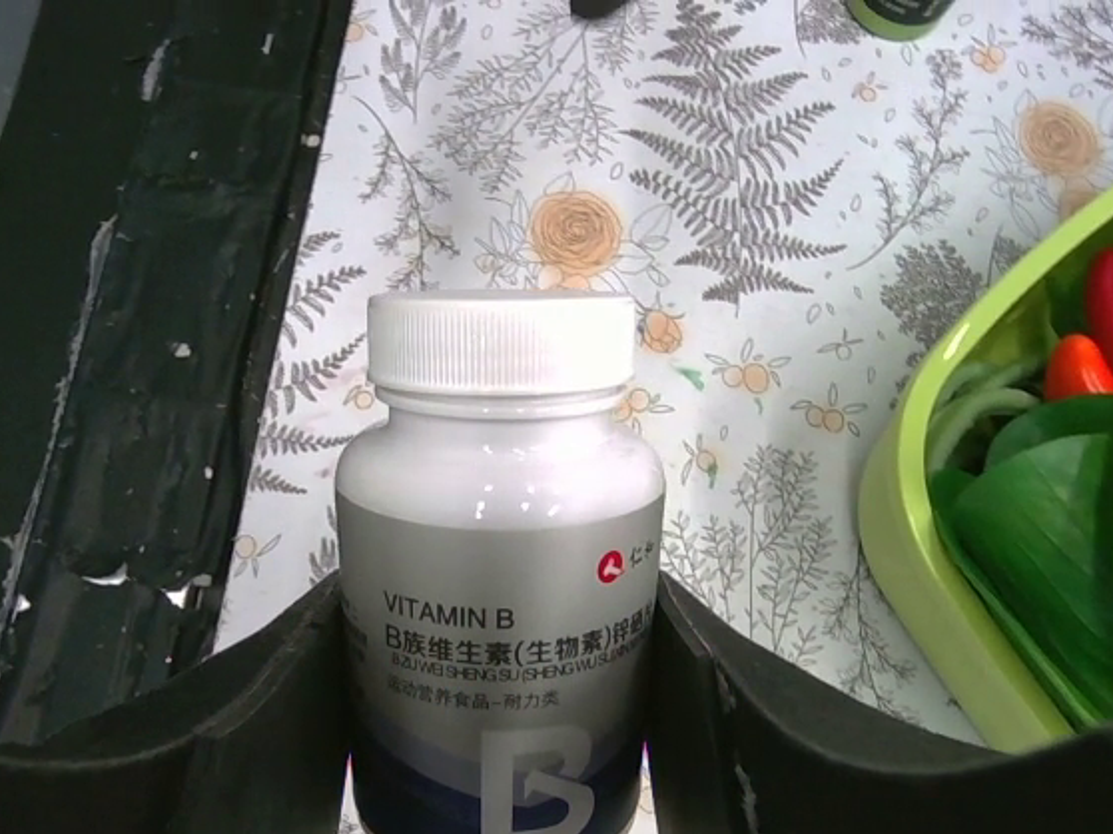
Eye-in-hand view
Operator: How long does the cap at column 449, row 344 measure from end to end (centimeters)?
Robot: It's about 3.7 cm long.
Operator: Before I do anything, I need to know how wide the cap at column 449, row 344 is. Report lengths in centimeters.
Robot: Around 1.3 cm across.
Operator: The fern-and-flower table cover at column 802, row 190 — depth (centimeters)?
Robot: It's about 34.8 cm away.
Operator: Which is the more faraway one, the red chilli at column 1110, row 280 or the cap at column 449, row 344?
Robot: The red chilli.
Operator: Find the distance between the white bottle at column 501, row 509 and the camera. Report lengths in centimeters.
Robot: About 10.0 cm.
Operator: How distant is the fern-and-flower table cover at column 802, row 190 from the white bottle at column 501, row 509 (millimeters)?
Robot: That's roughly 312 mm.
